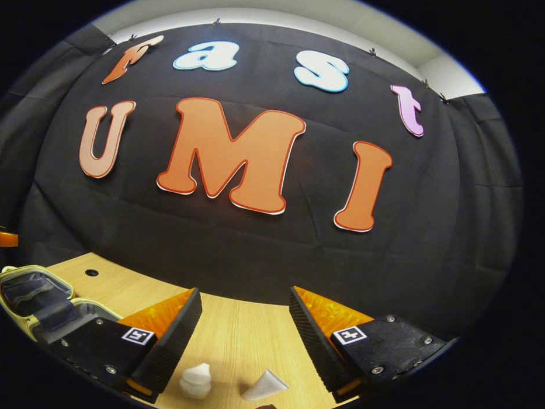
Measure the straight-line distance from point [388, 252] to the worktop seen at [241, 336].
A) 1158 millimeters
B) 564 millimeters
C) 134 millimeters
D) 275 millimeters
Answer:
B
Depth estimate for point [128, 255], please.
A) 467 millimeters
B) 766 millimeters
C) 285 millimeters
Answer:
A
Which object lies further away from the lens, point [388, 252] or point [171, 112]?
A) point [388, 252]
B) point [171, 112]
Answer:
A
How long would a straight line from point [200, 223] to point [128, 255] be?
A) 162 millimeters
B) 318 millimeters
Answer:
B
How far is point [200, 223] from me, looking through this camera?
A) 466 millimeters
B) 261 millimeters
Answer:
A
